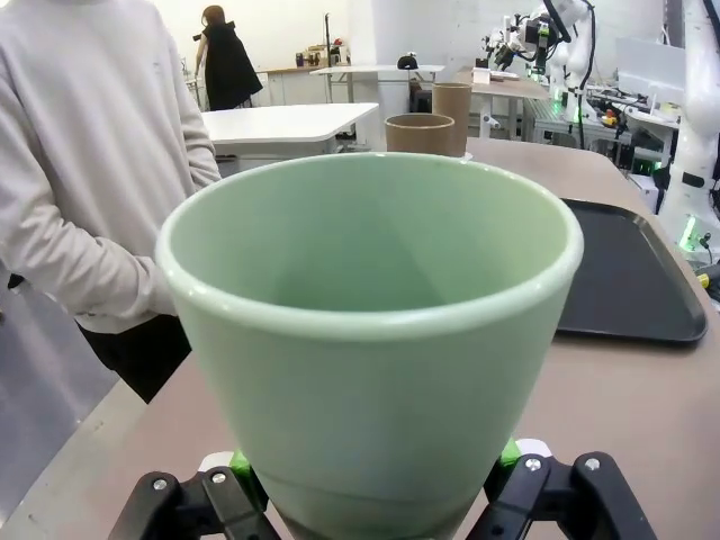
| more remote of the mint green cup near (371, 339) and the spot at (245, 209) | The spot at (245, 209). |
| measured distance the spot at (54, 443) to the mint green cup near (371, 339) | 72.1 inches. |
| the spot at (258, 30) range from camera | 166.4 inches. |
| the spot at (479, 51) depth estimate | 175.6 inches. |
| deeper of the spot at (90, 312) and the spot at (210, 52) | The spot at (210, 52). |
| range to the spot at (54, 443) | 48.3 inches. |
